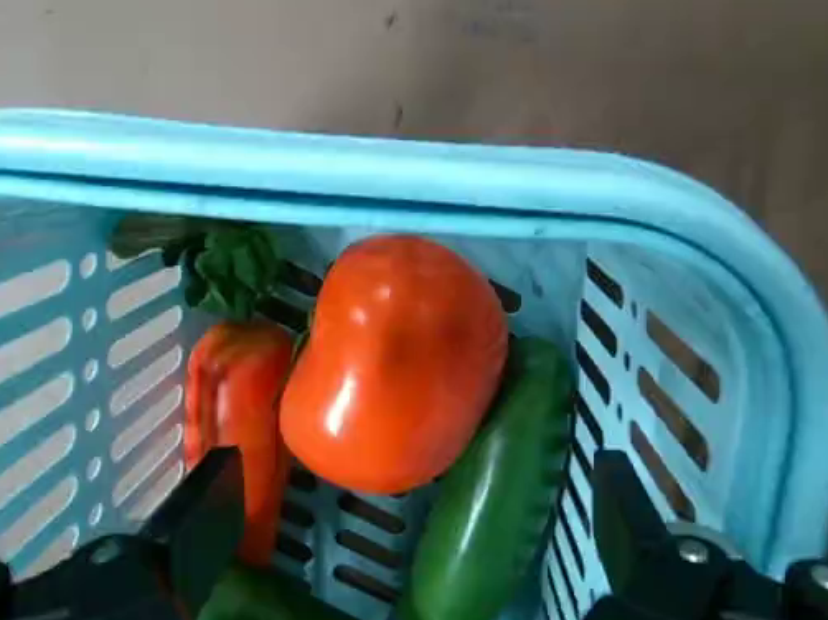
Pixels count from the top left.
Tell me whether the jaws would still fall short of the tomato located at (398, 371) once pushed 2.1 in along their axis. Nope.
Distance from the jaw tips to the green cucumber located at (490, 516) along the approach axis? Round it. 8 cm or so.
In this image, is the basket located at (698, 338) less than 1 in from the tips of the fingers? Nope.
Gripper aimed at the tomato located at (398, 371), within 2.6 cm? Yep.
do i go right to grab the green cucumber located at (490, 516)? Yep.
